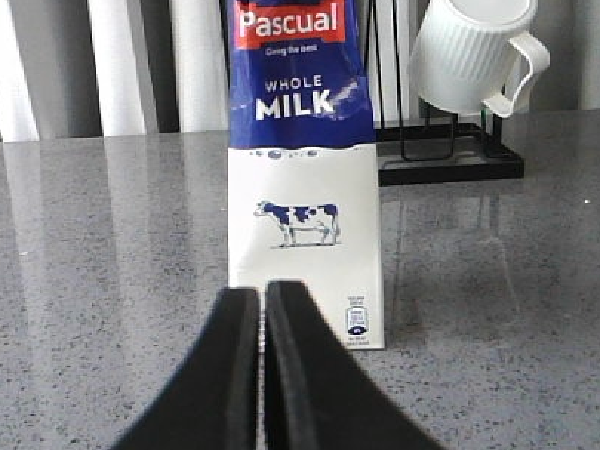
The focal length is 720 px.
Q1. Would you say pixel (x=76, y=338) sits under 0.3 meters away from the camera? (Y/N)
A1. N

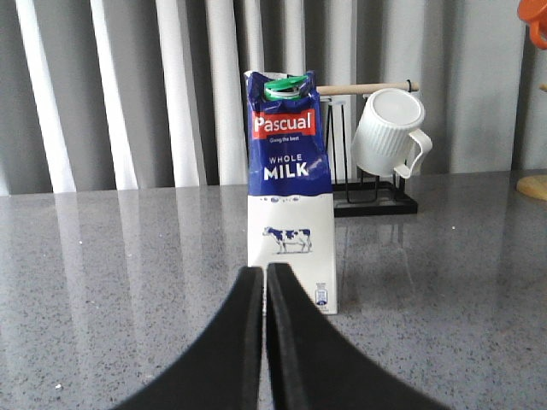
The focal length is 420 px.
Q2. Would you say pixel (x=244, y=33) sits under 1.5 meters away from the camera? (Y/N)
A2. Y

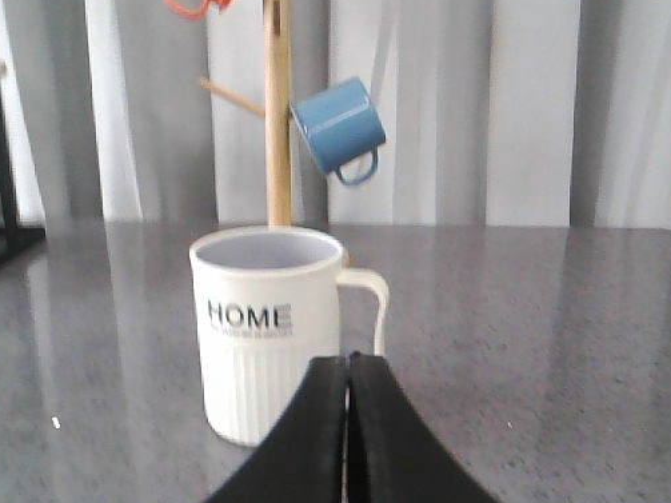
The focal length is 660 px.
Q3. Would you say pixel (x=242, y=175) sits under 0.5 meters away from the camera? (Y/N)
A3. N

